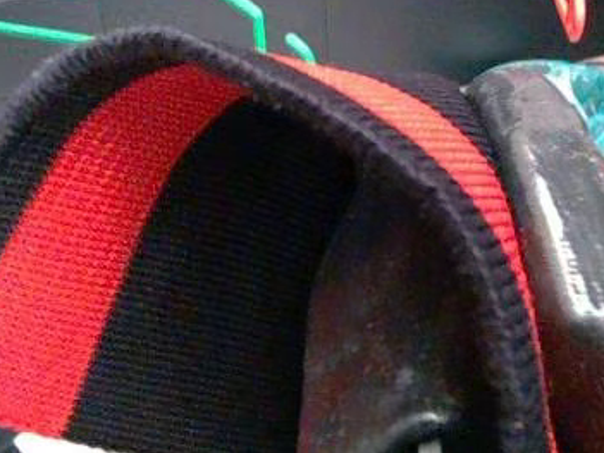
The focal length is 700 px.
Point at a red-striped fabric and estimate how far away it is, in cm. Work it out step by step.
Position in the image: (55, 279)
Opposite edges: (24, 209), (127, 264)
Apparent size = √((127 − 24)² + (264 − 209)²) = 117 px
True size ≈ 1.3 cm
Depth = focal length × true size / apparent size = 700 × 1.3 / 117 = 7.8 cm
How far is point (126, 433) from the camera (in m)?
0.082
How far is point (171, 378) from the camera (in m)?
0.084
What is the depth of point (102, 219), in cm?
7.7
